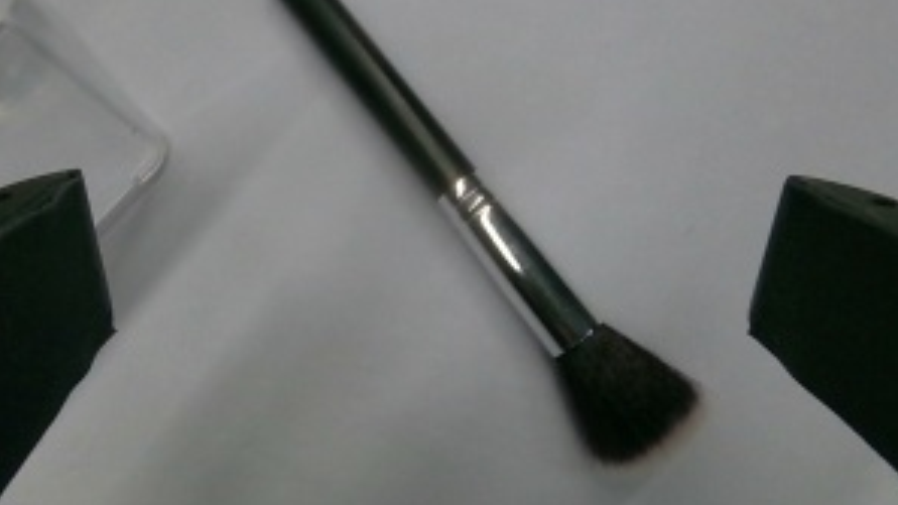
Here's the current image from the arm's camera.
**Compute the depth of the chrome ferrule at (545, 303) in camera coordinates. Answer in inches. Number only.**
6.2

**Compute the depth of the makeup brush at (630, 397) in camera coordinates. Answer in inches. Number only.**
6.1

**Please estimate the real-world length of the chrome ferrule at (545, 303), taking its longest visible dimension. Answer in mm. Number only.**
47

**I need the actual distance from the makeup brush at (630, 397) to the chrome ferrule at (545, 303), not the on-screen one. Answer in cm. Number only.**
3.0

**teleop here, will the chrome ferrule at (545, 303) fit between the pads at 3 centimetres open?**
Yes

